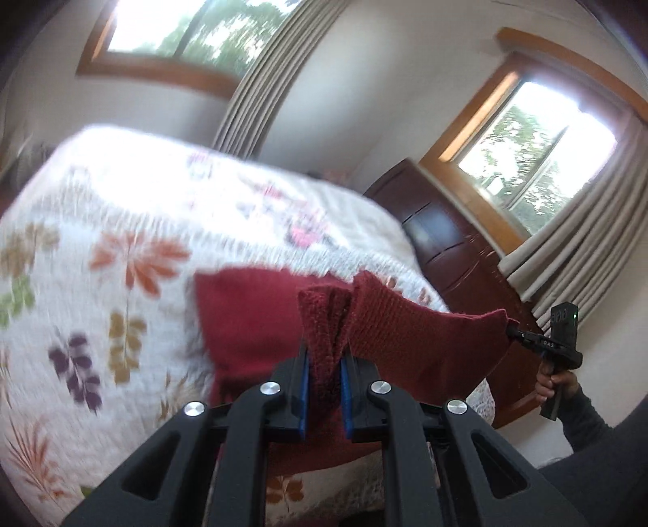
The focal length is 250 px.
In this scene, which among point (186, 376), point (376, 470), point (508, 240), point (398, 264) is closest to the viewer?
point (186, 376)

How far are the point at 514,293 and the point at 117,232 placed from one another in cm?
146.8

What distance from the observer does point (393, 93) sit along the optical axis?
161.2 cm

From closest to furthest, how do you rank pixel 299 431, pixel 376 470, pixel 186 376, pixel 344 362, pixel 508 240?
pixel 299 431 < pixel 344 362 < pixel 186 376 < pixel 376 470 < pixel 508 240

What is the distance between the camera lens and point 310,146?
186.6cm

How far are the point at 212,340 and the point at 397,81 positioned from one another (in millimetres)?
2207

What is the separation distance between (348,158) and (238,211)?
152.1cm

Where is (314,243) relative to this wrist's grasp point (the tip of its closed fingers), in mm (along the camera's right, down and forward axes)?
(-38, -163, 858)

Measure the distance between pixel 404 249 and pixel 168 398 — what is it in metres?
1.262

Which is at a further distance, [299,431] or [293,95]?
[293,95]

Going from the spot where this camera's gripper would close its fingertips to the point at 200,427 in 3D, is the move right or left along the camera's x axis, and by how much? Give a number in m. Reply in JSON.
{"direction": "left", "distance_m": 0.035}

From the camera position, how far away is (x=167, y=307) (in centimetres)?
30.6

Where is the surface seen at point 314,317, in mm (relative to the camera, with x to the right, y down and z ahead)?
(-4, 18, 108)

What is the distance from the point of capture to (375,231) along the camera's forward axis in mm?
1269

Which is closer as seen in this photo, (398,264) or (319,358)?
(319,358)

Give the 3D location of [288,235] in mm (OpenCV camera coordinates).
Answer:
(-140, -157, 957)

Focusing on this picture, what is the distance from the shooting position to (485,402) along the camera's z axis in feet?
2.041

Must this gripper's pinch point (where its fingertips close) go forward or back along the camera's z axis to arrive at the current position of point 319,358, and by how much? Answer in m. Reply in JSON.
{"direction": "back", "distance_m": 0.029}

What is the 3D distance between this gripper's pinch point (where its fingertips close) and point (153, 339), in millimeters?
272

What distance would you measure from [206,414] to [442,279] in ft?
4.554

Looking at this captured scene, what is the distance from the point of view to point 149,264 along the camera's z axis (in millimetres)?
315

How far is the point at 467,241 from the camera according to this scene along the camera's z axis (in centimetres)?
122.1

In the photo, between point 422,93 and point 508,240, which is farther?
point 422,93

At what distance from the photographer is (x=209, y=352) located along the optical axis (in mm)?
310

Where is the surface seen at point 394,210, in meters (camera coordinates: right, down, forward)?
(0.478, -0.445, 1.611)

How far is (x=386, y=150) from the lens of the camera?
1.894 meters

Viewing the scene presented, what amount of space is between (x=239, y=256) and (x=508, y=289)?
3.963 feet
